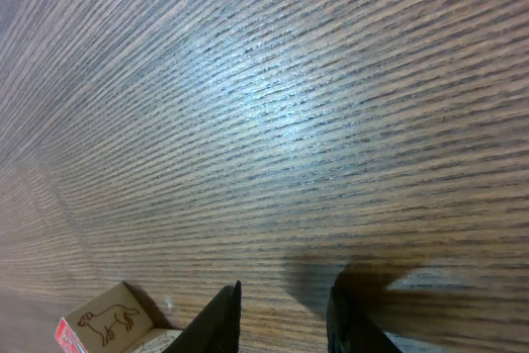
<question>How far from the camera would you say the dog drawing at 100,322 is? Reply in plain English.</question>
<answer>The dog drawing at 100,322 sits about 14.9 cm away.</answer>
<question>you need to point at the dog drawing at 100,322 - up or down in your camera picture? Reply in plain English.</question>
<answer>It's down.</answer>
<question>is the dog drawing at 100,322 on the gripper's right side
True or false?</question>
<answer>false</answer>
